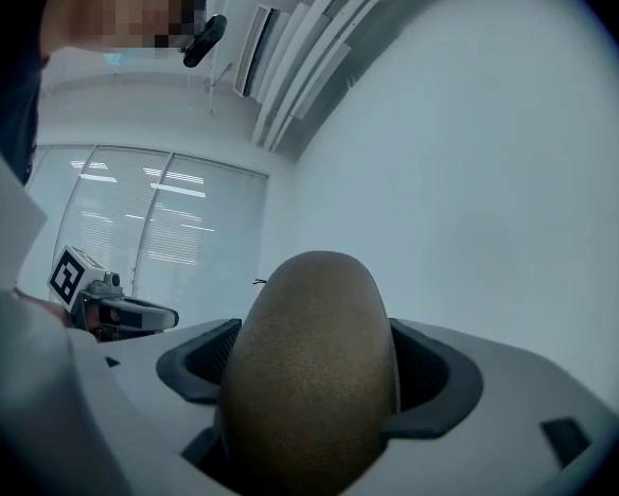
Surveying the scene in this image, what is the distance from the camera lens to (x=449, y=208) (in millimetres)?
377

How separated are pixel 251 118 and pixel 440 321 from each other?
2.700 m

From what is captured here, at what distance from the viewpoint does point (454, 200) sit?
36.5 centimetres

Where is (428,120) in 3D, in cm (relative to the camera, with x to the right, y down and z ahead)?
(46.0, -49.3, 42.4)

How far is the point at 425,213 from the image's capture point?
45.2 centimetres

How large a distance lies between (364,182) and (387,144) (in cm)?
21.6

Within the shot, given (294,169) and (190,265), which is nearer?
(190,265)

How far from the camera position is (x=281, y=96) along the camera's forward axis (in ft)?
3.847

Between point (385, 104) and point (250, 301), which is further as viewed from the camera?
point (250, 301)

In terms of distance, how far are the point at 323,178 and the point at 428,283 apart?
3.282 feet

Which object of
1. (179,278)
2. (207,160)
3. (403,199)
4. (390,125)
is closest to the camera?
(403,199)

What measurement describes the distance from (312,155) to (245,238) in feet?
3.448

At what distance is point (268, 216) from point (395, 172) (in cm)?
133.2

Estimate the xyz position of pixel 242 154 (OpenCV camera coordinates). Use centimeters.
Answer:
(-79.6, -109.3, 163.5)

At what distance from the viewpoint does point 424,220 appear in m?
0.454

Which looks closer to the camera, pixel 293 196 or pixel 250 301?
pixel 250 301

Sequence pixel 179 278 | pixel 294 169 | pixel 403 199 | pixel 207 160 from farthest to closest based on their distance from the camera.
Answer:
1. pixel 294 169
2. pixel 207 160
3. pixel 179 278
4. pixel 403 199

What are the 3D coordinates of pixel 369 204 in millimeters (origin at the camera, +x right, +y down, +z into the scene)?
(277, -203, 696)

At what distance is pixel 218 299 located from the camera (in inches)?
50.93

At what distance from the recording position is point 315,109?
5.076ft

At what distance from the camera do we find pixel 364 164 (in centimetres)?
75.5

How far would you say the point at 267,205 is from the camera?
5.463ft

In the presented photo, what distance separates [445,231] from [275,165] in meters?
1.895
